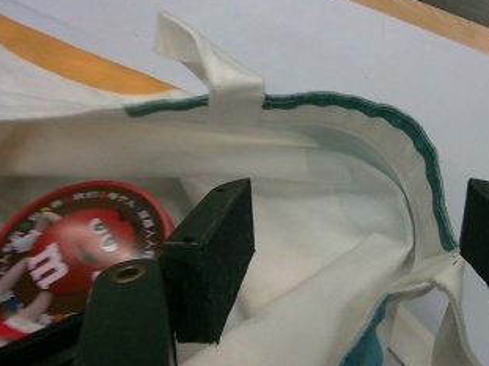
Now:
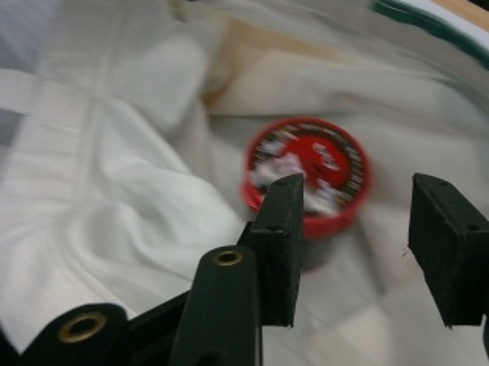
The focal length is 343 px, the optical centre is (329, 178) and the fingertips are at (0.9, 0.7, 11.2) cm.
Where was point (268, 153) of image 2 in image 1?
[17, 251]
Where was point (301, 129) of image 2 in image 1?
[71, 202]
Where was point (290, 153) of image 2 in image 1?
[50, 244]
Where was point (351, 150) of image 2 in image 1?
[142, 214]
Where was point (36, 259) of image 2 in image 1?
out of view
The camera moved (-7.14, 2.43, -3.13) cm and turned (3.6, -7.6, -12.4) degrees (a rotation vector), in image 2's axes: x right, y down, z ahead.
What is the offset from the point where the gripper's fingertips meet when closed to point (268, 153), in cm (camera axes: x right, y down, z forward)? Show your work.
Same point in image 1: (17, 251)
Lens distortion: small
Without the rotation = (17, 251) rotated by (-3.6, 7.6, 12.4) degrees = (80, 207)
Disparity in x = 80 - 268 = -188 px
Pixels from centre = 80 - 329 = -249 px
Depth = (focal length * move right - pixels from centre * move ahead) / disparity = (343 * (-7.14) - (-249) * (-3.13)) / (-188) = (-2449.02 - 779.37) / (-188) = -3228.39 / (-188) = 17.2 cm
Right of the camera = (x - centre x) * depth / focal length = (268 - 329) * 17.2 / 343 = -3.1 cm
Down from the camera = (y - centre y) * depth / focal length = (153 - 178) * 17.2 / 343 = -1.3 cm
From the fingertips = (right, down, depth) - fingertips = (-3.1, -1.3, 17.2) - (0.9, 0.7, 11.2) = (-4.0, -2.0, 6.0) cm
Between the fingers? no
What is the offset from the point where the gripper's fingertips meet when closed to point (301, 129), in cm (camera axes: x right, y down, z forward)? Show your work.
Same point in image 1: (71, 202)
Lens distortion: small
Without the rotation = (71, 202) rotated by (-3.6, 7.6, 12.4) degrees = (134, 174)
Disparity in x = 134 - 301 = -167 px
Pixels from centre = 134 - 329 = -195 px
Depth = (focal length * move right - pixels from centre * move ahead) / disparity = (343 * (-7.14) - (-195) * (-3.13)) / (-167) = (-2449.02 - 610.35) / (-167) = -3059.37 / (-167) = 18.3 cm
Right of the camera = (x - centre x) * depth / focal length = (301 - 329) * 18.3 / 343 = -1.5 cm
Down from the camera = (y - centre y) * depth / focal length = (129 - 178) * 18.3 / 343 = -2.6 cm
From the fingertips = (right, down, depth) - fingertips = (-1.5, -2.6, 18.3) - (0.9, 0.7, 11.2) = (-2.4, -3.3, 7.1) cm
Between the fingers? no
